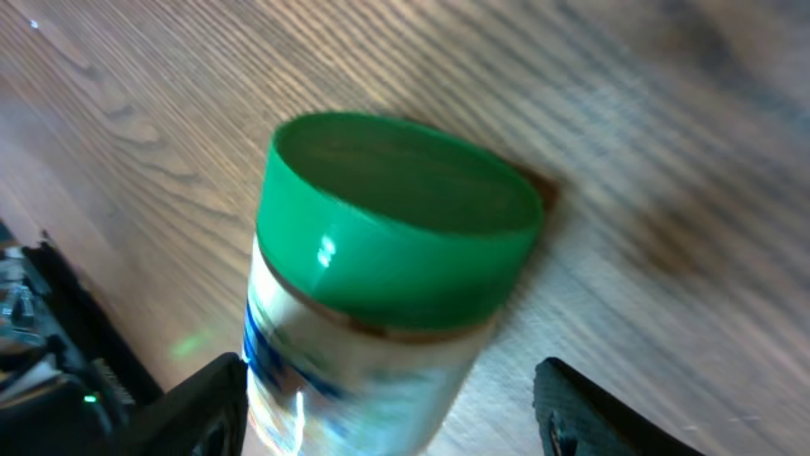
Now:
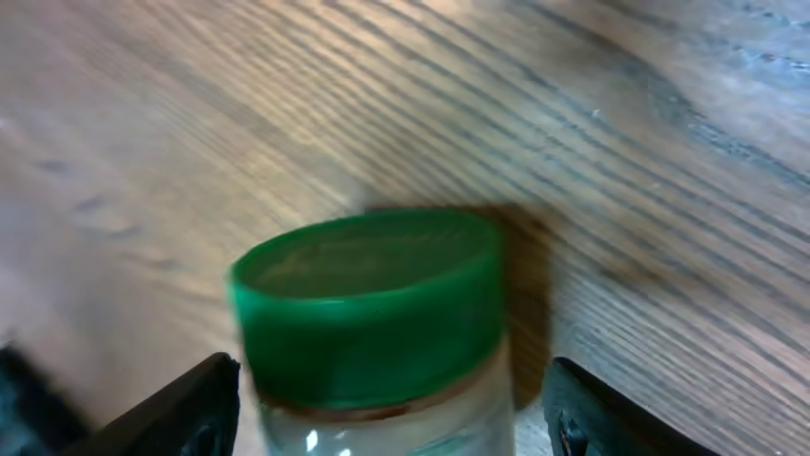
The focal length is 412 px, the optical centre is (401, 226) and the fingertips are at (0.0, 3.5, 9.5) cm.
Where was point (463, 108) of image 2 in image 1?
[490, 38]
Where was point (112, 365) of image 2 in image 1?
[133, 271]
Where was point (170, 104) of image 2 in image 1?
[202, 14]
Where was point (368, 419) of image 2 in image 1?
[349, 327]
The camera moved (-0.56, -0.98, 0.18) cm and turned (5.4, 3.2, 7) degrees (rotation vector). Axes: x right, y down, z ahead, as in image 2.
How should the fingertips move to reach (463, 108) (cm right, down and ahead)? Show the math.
Same point in image 1: (490, 38)
Lens distortion: small
Without the rotation = (490, 38) rotated by (-5.4, -3.2, -7) degrees = (443, 77)
Disparity in y = 77 - 108 = -31 px
Pixels from centre = 77 - 226 = -149 px
Depth = (focal length * move down - pixels from centre * move ahead) / disparity = (412 * (-0.98) - (-149) * 0.18) / (-31) = (-403.76 - (-26.82)) / (-31) = -376.94 / (-31) = 12.2 cm
Right of the camera = (x - centre x) * depth / focal length = (463 - 401) * 12.2 / 412 = 1.8 cm
Down from the camera = (y - centre y) * depth / focal length = (108 - 226) * 12.2 / 412 = -3.5 cm
Offset = (right, down, depth) - fingertips = (1.8, -3.5, 12.2) - (0.0, 3.5, 9.5) = (1.8, -7.0, 2.7) cm
Is that point where the fingertips would close? no
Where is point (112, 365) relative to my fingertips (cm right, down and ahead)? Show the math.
Same point in image 1: (133, 271)
Lens distortion: small
Without the rotation = (133, 271) rotated by (-5.4, -3.2, -7) degrees = (104, 349)
Disparity in y = 349 - 365 = -16 px
Pixels from centre = 349 - 226 = 123 px
Depth = (focal length * move down - pixels from centre * move ahead) / disparity = (412 * (-0.98) - 123 * 0.18) / (-16) = (-403.76 - 22.14) / (-16) = -425.9 / (-16) = 26.6 cm
Right of the camera ≈ -18.9 cm
Down from the camera ≈ 9.1 cm
Offset = (right, down, depth) - fingertips = (-18.9, 9.1, 26.6) - (0.0, 3.5, 9.5) = (-18.9, 5.6, 17.1) cm
Is that point where the fingertips would close? no
